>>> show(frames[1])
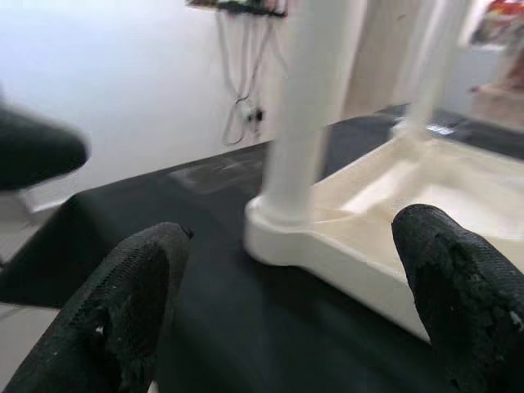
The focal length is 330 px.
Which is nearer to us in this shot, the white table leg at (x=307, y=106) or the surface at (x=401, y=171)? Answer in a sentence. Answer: Of the white table leg at (x=307, y=106) and the surface at (x=401, y=171), the one in front from the camera's view is the white table leg at (x=307, y=106).
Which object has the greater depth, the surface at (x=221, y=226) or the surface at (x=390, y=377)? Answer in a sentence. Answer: Comparing the surface at (x=390, y=377) and the surface at (x=221, y=226), the more distant object is the surface at (x=221, y=226).
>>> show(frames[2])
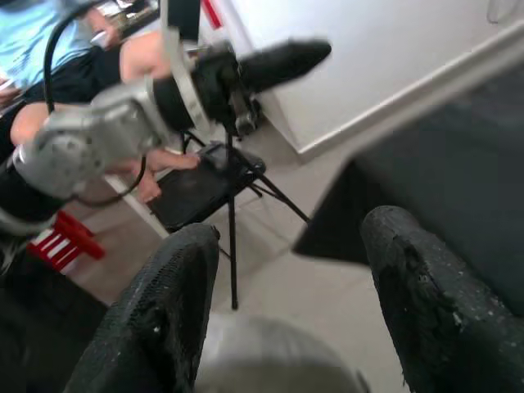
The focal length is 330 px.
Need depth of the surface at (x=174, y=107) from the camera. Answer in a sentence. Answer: The surface at (x=174, y=107) appears at a camera distance of 0.254 meters.
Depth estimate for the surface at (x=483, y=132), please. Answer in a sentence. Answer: The camera is separated from the surface at (x=483, y=132) by 0.294 meters.
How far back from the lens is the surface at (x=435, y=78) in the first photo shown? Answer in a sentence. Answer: The surface at (x=435, y=78) in the first photo shown appears at a camera distance of 0.491 meters.
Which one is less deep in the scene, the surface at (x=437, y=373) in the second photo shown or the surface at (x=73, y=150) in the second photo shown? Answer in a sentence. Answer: Depth-wise, of the surface at (x=437, y=373) in the second photo shown and the surface at (x=73, y=150) in the second photo shown, the nearer is the surface at (x=437, y=373) in the second photo shown.
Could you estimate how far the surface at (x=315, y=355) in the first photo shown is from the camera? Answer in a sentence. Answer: The camera sees the surface at (x=315, y=355) in the first photo shown at a depth of 0.236 meters.
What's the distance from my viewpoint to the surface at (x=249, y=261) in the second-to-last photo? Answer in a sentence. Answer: From where the picture was taken, the surface at (x=249, y=261) in the second-to-last photo is about 0.317 meters away.
